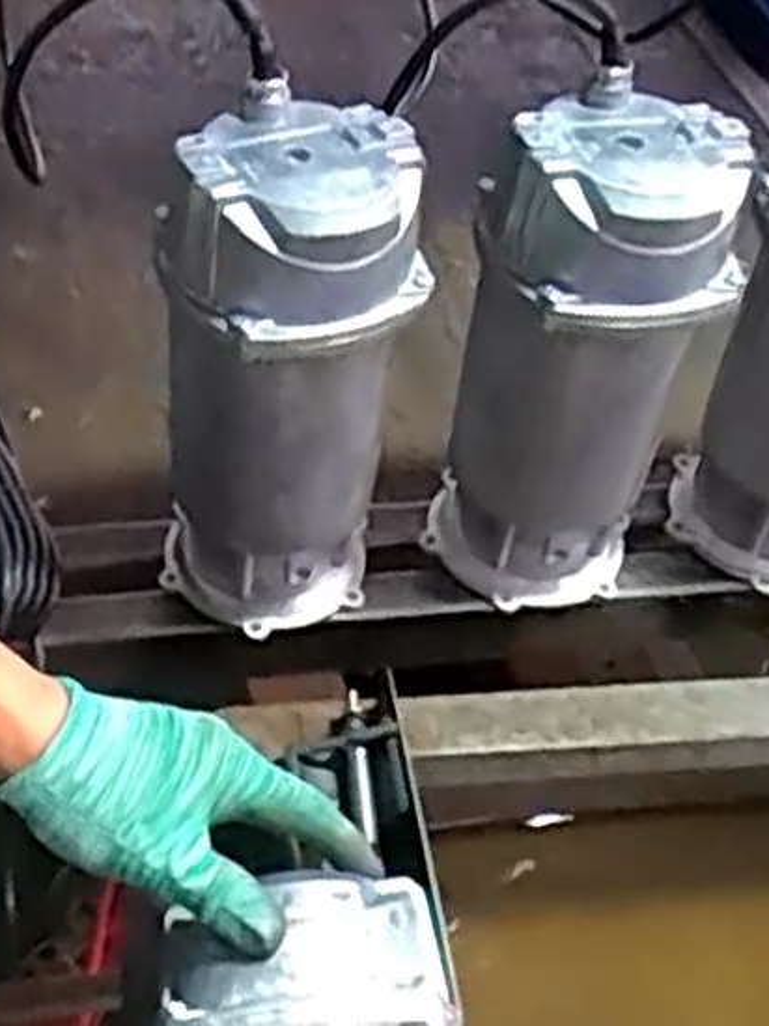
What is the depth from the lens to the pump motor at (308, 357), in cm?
73.0
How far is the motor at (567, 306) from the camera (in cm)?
75.3
